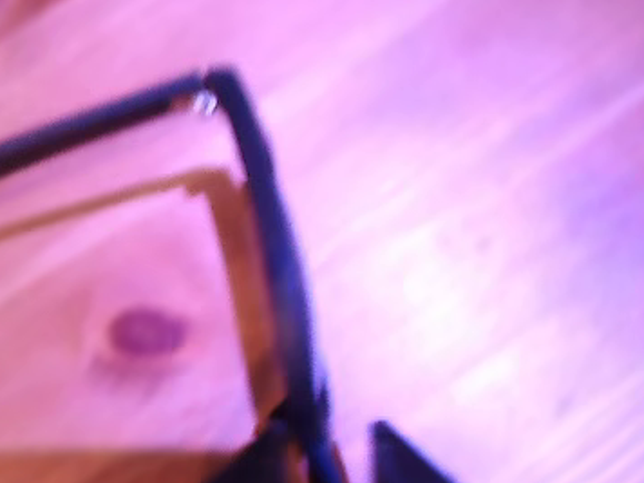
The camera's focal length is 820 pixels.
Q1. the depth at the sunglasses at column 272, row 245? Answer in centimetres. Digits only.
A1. 17.8

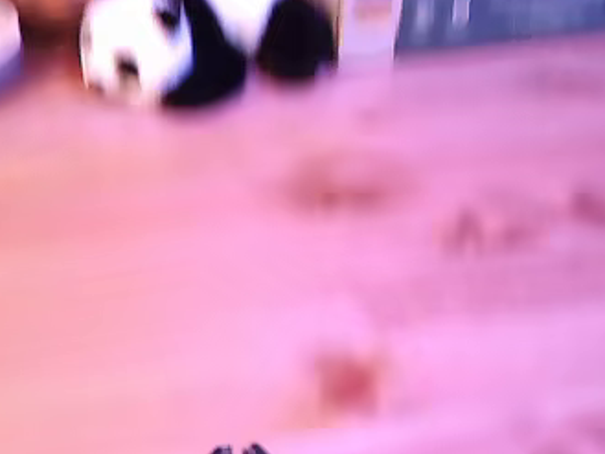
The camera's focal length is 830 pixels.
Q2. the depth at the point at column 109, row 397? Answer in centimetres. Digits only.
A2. 30.6

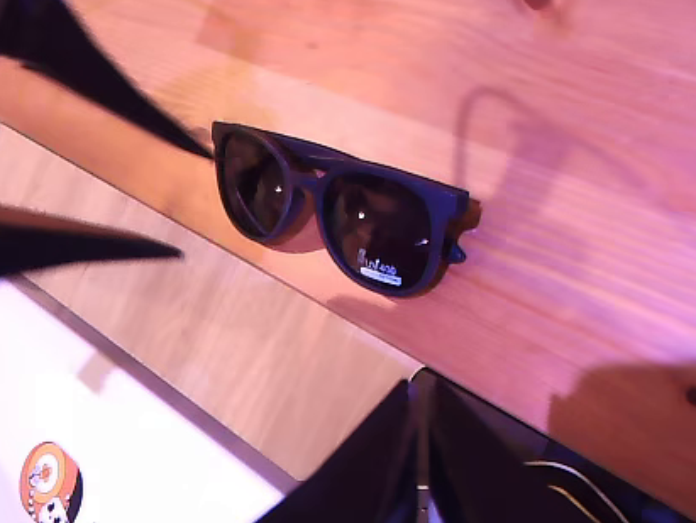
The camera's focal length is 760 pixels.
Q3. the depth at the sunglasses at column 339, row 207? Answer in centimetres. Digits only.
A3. 30.0

